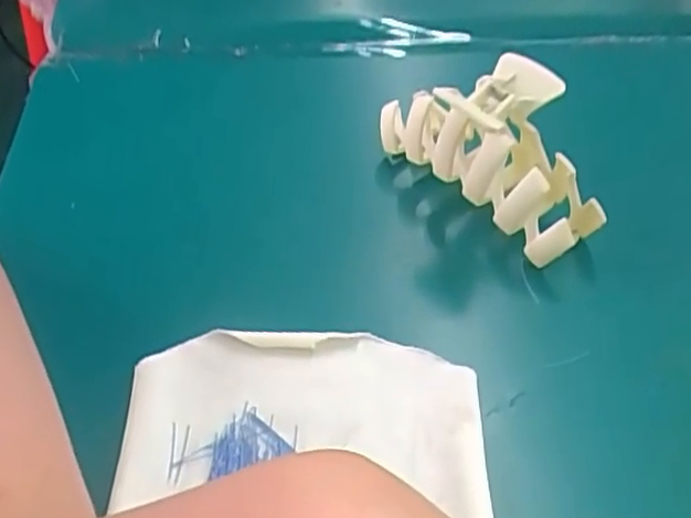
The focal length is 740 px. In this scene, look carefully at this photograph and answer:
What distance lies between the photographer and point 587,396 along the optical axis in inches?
12.93

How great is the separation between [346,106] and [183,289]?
0.399 m

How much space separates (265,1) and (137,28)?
0.614 ft

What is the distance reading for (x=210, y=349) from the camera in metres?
0.265

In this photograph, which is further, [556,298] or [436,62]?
[436,62]

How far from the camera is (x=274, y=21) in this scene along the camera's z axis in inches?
18.11

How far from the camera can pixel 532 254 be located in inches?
11.67

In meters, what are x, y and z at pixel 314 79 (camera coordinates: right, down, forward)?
(-0.020, -0.115, 0.473)

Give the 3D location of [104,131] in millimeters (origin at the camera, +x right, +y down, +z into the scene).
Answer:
(-234, -124, 715)

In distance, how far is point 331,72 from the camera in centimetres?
45.6

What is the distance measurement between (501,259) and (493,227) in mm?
15

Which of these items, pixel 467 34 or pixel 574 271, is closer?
pixel 574 271

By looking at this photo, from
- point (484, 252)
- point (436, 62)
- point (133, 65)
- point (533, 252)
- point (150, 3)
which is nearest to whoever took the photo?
point (533, 252)

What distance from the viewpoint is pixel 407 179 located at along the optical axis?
348 millimetres

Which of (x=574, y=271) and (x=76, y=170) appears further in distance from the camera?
(x=76, y=170)

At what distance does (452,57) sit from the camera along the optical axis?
1.384ft

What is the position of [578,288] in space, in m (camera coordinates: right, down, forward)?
(0.097, 0.012, 0.307)

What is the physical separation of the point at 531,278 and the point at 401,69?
0.589 ft

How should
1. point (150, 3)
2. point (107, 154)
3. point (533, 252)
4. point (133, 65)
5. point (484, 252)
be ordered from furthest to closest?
point (107, 154) → point (133, 65) → point (150, 3) → point (484, 252) → point (533, 252)

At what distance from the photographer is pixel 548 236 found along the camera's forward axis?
0.952 feet

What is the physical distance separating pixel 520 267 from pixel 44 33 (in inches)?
36.11

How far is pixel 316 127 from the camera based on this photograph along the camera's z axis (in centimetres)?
56.6

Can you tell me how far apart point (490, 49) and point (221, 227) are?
0.389 metres
